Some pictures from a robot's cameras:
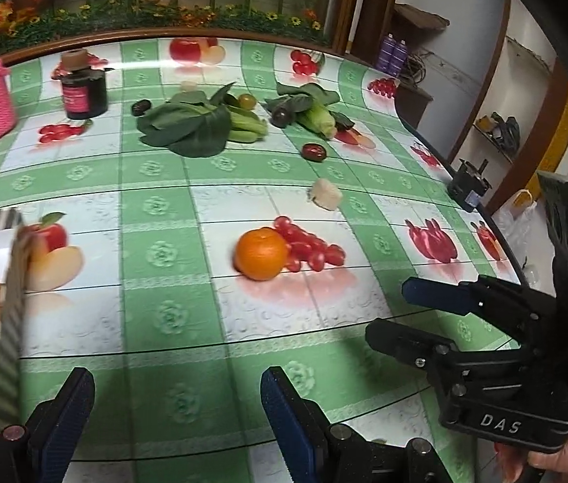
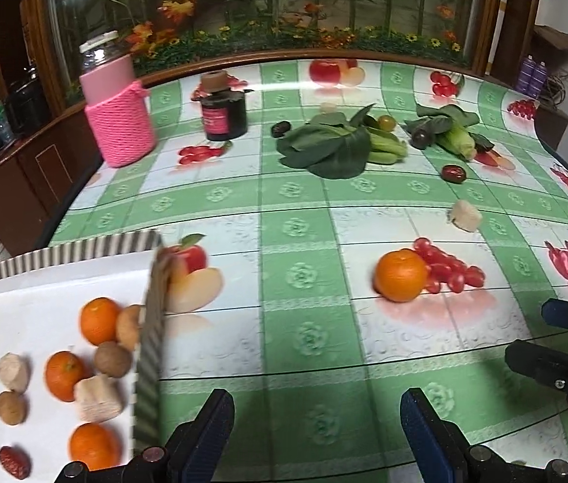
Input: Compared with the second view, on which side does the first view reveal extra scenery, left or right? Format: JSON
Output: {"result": "right"}
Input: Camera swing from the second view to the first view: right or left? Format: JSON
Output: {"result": "right"}
